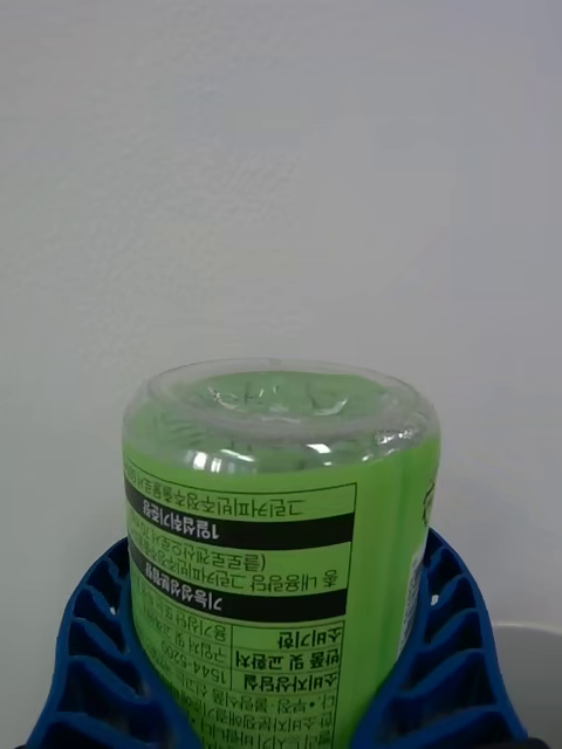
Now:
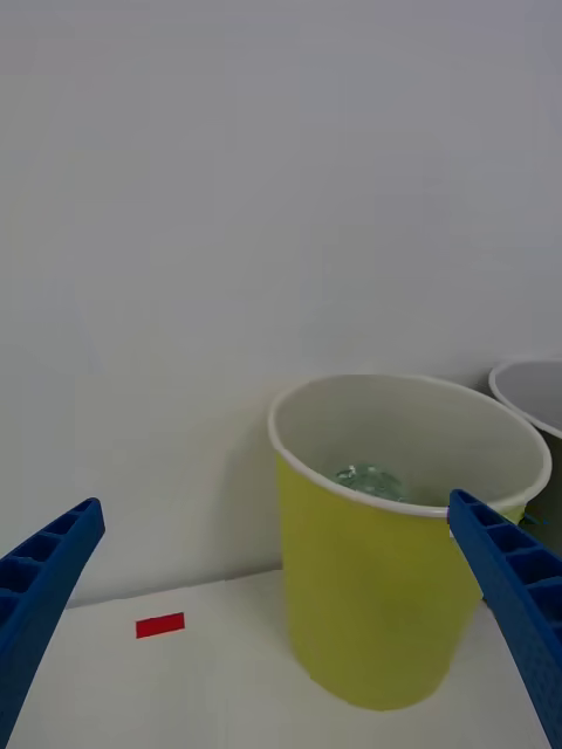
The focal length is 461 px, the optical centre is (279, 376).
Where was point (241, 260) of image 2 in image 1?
out of view
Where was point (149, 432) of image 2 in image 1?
out of view
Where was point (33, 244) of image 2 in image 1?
out of view
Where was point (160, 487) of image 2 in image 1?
out of view
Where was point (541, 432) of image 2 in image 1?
out of view
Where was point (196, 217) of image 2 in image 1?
out of view
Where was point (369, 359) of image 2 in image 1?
out of view
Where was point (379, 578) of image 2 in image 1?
out of view
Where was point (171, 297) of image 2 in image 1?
out of view
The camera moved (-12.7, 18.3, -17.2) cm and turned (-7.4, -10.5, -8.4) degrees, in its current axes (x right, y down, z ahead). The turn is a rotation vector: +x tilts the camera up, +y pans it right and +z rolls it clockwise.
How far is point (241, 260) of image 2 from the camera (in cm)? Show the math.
Same point in image 1: out of view, so can't triangulate
Depth ≈ 38.1 cm
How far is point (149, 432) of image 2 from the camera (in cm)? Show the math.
Same point in image 1: out of view, so can't triangulate
Depth ≈ 42.0 cm
